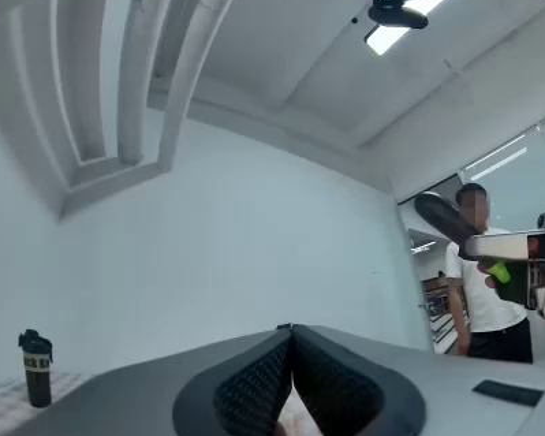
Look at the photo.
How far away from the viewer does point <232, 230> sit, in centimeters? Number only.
129.0
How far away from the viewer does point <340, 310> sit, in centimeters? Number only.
148.1
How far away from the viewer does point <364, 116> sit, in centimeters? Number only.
258.0
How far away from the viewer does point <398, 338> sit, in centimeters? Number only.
171.8
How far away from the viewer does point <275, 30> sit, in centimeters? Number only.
154.7
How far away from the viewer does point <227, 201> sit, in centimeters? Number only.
134.9
